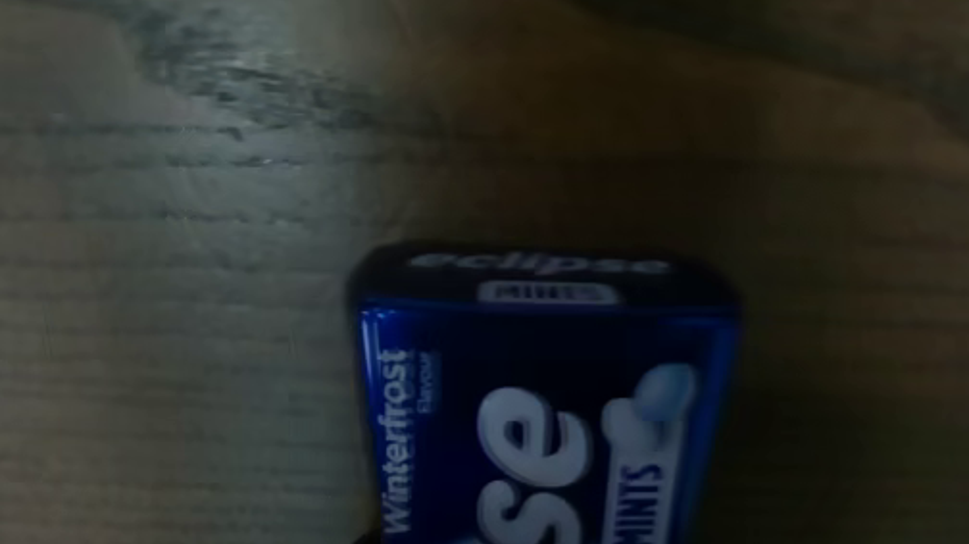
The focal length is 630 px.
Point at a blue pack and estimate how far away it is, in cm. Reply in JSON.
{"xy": [545, 356], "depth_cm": 6.2}
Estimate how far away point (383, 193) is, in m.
0.08
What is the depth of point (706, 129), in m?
0.07
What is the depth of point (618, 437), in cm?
6.4
